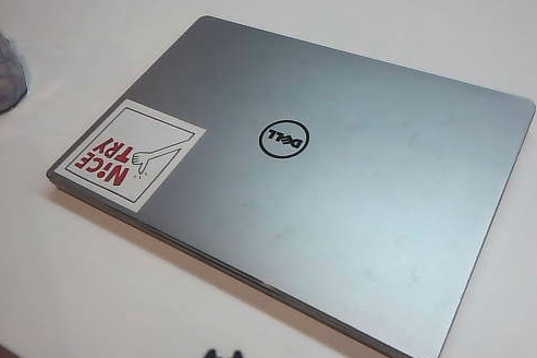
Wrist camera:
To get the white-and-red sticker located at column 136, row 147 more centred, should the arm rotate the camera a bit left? yes
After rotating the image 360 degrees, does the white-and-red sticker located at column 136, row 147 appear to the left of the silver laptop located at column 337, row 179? yes
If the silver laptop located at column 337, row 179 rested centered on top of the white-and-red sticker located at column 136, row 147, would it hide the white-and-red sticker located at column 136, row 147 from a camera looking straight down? yes
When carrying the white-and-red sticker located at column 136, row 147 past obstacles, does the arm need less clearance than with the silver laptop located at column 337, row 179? yes
